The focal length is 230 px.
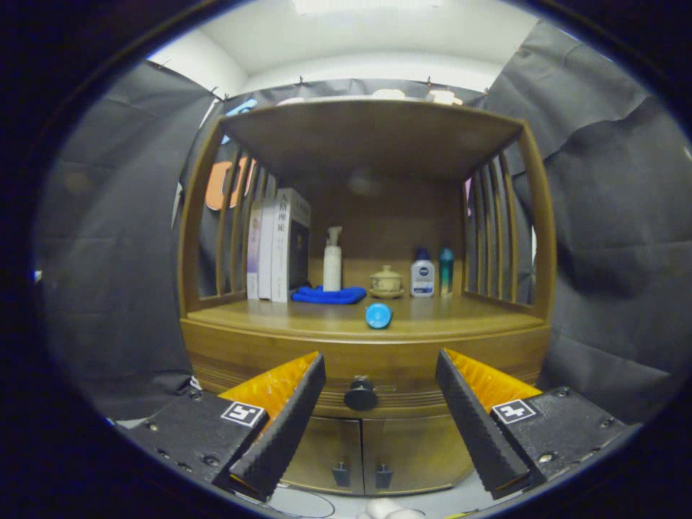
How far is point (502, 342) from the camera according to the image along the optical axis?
227 mm

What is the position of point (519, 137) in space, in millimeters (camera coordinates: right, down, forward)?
(292, -256, 264)

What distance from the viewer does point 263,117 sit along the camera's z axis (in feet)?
1.013

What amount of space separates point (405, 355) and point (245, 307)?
29.1cm

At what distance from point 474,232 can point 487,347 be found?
1.256ft

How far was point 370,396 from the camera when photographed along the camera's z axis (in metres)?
0.219

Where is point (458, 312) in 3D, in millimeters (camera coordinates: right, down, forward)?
(190, 106, 357)

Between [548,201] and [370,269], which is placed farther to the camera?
[370,269]

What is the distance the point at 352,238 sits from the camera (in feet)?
2.034

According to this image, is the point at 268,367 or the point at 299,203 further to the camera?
the point at 299,203

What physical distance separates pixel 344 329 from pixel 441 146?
0.437 metres

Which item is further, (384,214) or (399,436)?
(384,214)

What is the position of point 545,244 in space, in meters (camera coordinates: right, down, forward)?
(0.280, -0.028, 0.238)

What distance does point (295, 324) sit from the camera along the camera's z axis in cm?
29.8

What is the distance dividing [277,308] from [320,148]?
0.384 meters

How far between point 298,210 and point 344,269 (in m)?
0.216

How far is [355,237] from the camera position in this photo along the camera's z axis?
62.0cm

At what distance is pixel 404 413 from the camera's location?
0.234 m

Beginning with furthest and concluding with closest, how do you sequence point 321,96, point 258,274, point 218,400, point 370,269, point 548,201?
point 321,96 → point 370,269 → point 258,274 → point 548,201 → point 218,400

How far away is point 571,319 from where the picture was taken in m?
0.481

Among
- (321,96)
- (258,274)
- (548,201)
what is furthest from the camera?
(321,96)

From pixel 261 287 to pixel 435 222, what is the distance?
482 millimetres

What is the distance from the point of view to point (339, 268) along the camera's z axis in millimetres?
582
